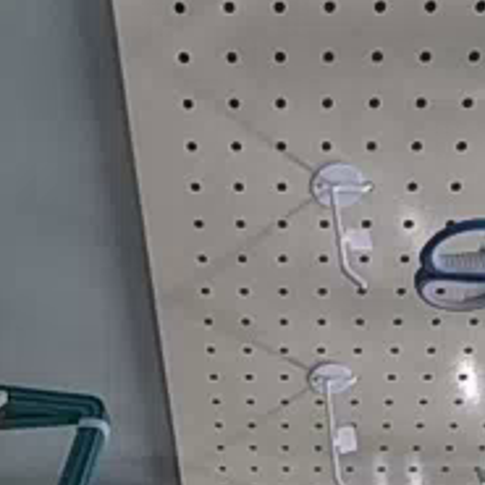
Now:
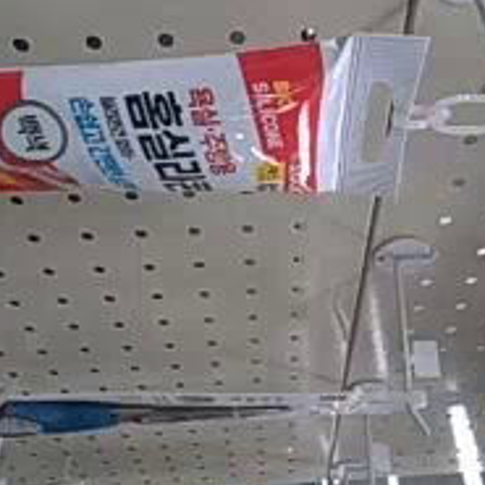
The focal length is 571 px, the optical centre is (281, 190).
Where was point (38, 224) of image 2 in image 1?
[473, 129]
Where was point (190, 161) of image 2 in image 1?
out of view
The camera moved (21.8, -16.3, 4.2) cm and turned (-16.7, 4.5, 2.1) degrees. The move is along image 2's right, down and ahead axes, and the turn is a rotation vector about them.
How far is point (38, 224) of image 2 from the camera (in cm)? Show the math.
Same point in image 1: (473, 129)
Lens distortion: small
Without the rotation = (473, 129) rotated by (16.7, -4.5, -2.1) degrees = (431, -53)
Disparity in x = 431 - 38 = 393 px
Pixels from centre = 431 - 281 = 150 px
Depth = (focal length * move right - pixels from centre * move ahead) / disparity = (571 * 21.8 - 150 * 4.2) / 393 = (12447.8 - 630) / 393 = 11817.8 / 393 = 30.1 cm
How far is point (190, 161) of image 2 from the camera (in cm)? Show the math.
Same point in image 1: out of view, so can't triangulate
Depth by eye ≈ 14.5 cm
